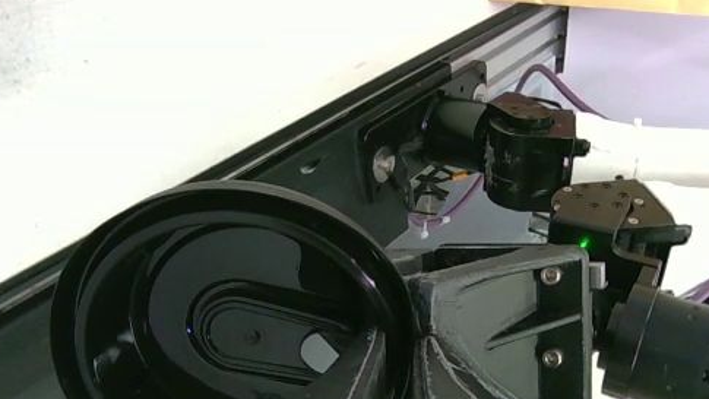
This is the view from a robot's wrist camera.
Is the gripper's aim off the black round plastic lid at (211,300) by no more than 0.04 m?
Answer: Nope
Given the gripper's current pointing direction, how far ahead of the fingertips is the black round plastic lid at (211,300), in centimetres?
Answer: 1.3
